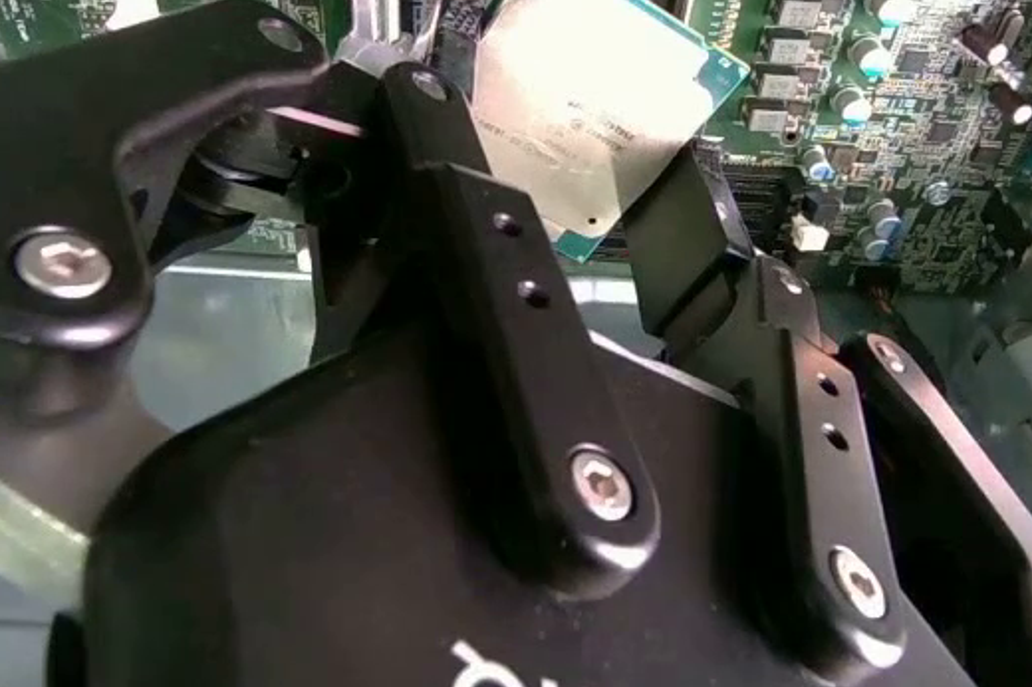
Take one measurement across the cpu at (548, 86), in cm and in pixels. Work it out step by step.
Physical size ≈ 4.4 cm
Edge pixels: (478, 40), (665, 164)
Apparent size = √((665 − 478)² + (164 − 40)²) = 224 px
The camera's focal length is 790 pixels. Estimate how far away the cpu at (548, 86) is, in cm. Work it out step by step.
Depth = focal length × physical size ÷ apparent size = 790 × 4.4 ÷ 224 = 15.5 cm
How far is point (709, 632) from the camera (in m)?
0.07
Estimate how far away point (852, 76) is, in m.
0.22
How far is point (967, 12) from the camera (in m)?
0.20
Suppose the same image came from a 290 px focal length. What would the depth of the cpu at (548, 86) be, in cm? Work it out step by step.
Depth = focal length × physical size ÷ apparent size = 290 × 4.4 ÷ 224 = 5.7 cm
